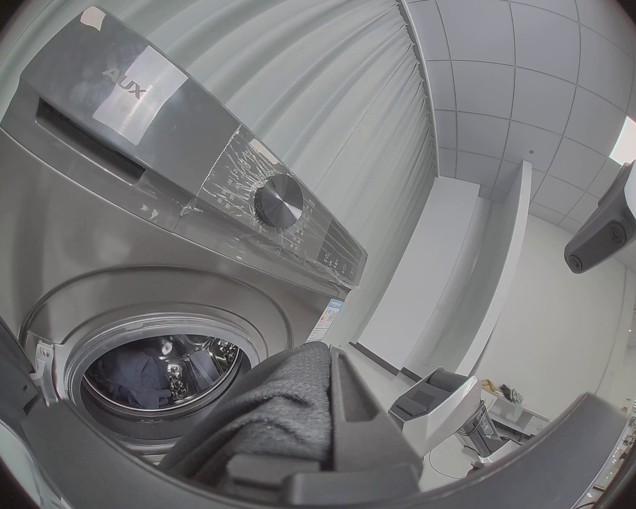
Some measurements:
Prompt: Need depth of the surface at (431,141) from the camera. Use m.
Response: 2.00

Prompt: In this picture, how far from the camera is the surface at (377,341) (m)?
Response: 2.34

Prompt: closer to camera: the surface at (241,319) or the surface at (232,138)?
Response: surface at (232,138)

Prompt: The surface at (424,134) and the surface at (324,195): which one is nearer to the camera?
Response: surface at (324,195)

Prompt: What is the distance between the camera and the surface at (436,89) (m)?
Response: 1.37

